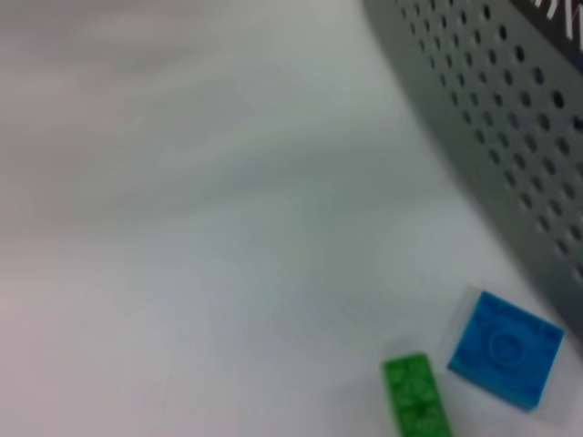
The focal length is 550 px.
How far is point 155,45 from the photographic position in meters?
0.301

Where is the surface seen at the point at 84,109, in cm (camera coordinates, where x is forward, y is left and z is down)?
(27.8, 10.6, -5.6)

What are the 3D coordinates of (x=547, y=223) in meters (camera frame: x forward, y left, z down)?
(0.195, -0.088, 0.001)

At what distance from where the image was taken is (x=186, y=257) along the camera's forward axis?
0.236 m

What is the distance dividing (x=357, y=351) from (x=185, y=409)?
0.068 meters

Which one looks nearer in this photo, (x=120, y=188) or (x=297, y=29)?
(x=120, y=188)

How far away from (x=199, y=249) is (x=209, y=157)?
50 millimetres

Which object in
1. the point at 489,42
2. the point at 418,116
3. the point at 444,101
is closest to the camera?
the point at 489,42

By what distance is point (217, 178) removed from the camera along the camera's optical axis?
0.256 metres

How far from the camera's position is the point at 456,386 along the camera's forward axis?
207 mm

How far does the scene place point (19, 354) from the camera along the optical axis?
0.215 meters

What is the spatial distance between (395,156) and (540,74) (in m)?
0.096

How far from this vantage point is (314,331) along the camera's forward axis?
0.218m

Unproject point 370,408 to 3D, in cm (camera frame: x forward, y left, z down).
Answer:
(20.3, -2.7, 6.9)

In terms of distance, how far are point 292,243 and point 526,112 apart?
105 mm

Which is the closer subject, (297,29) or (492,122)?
(492,122)

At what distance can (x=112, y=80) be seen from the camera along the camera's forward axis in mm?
289

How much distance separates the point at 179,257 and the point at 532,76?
151 mm

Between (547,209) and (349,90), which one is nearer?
(547,209)

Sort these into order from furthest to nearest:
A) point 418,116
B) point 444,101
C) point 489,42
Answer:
point 418,116 → point 444,101 → point 489,42

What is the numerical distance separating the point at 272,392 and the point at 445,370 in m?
0.066

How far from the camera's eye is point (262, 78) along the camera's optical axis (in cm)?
28.9

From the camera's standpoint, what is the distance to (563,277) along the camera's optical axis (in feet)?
0.652
